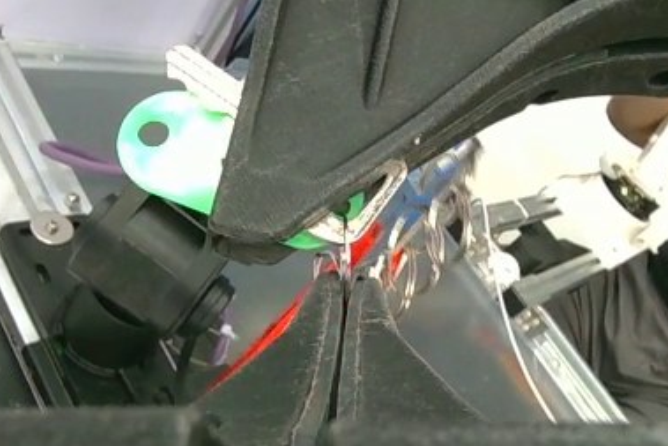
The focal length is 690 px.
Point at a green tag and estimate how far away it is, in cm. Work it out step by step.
Position in the image: (173, 141)
Opposite edges: (155, 195), (195, 95)
Size in pixels = √((195 - 155)² + (195 - 95)²) = 108 px
Actual size ≈ 2.1 cm
Distance from the camera = focal length · actual size / size in pixels = 690 · 2.1 / 108 = 13.4 cm
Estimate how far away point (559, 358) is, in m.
0.802
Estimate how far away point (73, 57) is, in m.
0.627
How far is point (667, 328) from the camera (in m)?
1.071
